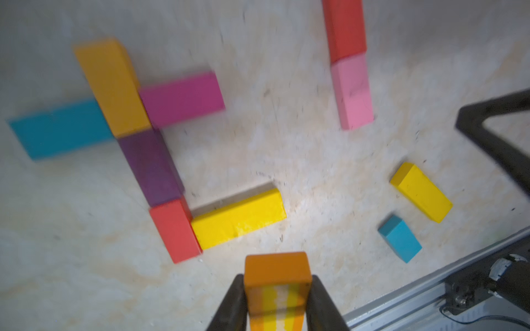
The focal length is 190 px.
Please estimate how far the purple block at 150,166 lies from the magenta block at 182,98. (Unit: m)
0.059 metres.
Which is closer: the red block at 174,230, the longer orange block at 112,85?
The longer orange block.
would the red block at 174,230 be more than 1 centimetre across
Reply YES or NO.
YES.
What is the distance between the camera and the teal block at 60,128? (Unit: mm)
136 millimetres.
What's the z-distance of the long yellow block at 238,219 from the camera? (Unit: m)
0.181 metres.
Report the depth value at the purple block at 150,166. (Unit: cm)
15.5 centimetres.
